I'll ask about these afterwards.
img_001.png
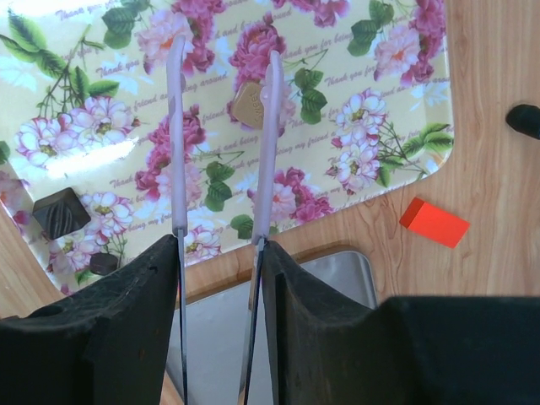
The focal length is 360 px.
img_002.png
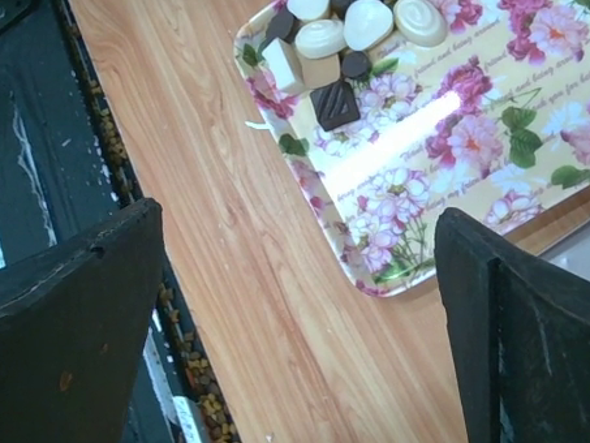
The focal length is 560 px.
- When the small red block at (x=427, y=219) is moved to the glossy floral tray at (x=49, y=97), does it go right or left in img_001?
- Left
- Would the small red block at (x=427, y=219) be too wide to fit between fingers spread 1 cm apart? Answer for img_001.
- Yes
